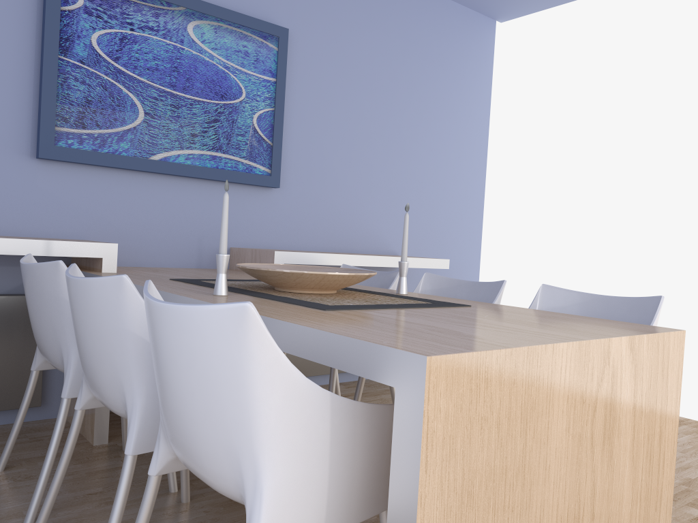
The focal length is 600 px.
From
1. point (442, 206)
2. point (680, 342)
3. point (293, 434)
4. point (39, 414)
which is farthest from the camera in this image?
point (442, 206)

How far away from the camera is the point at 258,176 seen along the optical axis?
11.0 ft

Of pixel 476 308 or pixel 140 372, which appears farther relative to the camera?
pixel 476 308

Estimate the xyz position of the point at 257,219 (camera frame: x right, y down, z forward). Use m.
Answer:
(-0.52, -0.24, 3.45)

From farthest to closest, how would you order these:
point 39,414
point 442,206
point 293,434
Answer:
point 442,206 > point 39,414 > point 293,434

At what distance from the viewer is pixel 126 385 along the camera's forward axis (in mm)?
1455

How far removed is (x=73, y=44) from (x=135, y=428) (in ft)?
6.62

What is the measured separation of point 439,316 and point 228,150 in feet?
6.56

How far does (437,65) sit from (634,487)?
3432mm

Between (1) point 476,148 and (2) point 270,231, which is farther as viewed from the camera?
(1) point 476,148

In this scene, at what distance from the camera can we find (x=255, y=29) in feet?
10.8

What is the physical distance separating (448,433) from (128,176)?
7.94ft

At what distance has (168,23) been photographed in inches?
118

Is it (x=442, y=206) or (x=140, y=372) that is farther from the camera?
(x=442, y=206)

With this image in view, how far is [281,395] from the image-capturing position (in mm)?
1005

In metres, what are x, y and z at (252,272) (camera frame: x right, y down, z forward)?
(-0.31, 0.03, 1.97)

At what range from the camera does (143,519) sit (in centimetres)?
131

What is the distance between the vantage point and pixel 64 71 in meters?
2.70

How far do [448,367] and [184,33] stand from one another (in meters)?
2.61

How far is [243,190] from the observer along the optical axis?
11.1 ft

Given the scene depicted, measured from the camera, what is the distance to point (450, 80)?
4394 mm

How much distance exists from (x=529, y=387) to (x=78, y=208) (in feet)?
7.80

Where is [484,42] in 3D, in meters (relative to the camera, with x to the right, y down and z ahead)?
(1.03, -1.67, 4.61)
